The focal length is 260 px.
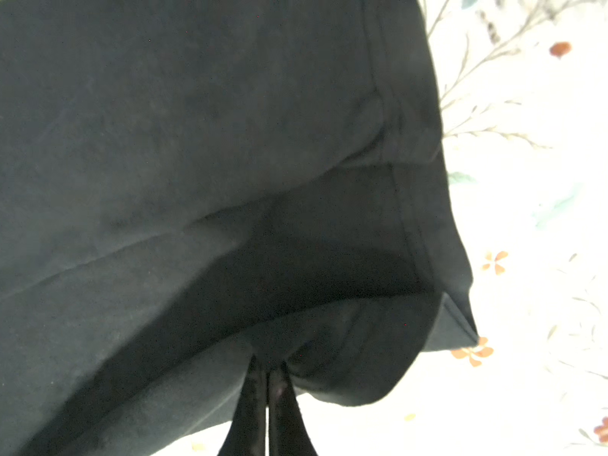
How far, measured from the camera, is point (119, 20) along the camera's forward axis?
11.3cm

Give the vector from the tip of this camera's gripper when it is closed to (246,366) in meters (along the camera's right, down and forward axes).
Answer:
(-0.016, 0.019, 0.037)

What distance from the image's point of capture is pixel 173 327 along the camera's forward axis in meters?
0.145

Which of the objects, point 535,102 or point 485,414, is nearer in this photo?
point 535,102

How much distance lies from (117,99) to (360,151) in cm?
12.6

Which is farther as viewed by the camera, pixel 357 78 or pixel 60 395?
pixel 60 395

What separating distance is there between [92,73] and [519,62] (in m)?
0.204

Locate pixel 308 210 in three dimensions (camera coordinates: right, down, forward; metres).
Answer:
(0.001, -0.009, 0.131)

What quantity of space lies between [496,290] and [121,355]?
21.6 cm

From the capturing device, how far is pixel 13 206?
0.123 metres

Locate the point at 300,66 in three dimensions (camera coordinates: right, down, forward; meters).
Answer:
(-0.002, -0.069, 0.116)

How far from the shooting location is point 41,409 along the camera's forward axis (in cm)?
15.9

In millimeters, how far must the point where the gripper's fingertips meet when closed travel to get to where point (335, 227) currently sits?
70

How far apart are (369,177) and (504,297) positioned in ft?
0.294

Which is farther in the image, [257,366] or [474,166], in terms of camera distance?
[474,166]

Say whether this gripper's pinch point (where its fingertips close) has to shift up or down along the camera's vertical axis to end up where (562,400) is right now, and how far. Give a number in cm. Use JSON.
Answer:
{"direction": "down", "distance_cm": 3.5}

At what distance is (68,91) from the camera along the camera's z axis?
11.9cm

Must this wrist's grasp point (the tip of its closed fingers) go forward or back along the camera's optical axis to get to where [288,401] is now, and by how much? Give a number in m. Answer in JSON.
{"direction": "back", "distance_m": 0.022}

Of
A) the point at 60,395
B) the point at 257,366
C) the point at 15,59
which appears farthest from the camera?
the point at 60,395

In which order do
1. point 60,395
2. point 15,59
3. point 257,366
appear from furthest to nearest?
point 60,395 > point 15,59 > point 257,366

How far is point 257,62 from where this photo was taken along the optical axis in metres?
0.115

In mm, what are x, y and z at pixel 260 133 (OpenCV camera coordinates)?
(-22, -42, 120)

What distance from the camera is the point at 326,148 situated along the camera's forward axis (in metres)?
0.122

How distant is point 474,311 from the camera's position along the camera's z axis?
14.7 centimetres

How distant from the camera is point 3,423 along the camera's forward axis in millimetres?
161

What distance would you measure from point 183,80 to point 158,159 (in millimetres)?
39
